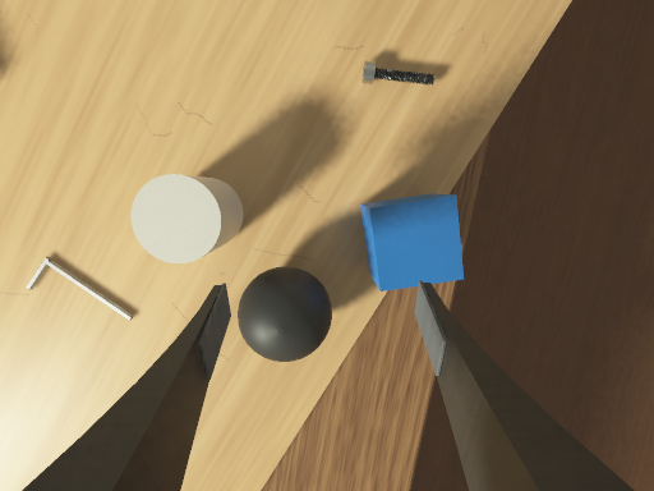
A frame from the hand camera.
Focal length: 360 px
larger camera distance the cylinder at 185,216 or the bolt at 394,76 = the bolt
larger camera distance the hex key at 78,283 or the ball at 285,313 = the hex key
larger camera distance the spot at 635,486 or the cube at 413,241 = the spot at 635,486
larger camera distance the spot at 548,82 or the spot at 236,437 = the spot at 548,82
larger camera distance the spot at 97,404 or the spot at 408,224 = the spot at 97,404
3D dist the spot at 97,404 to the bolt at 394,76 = 8.9 in
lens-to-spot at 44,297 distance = 7.3 in
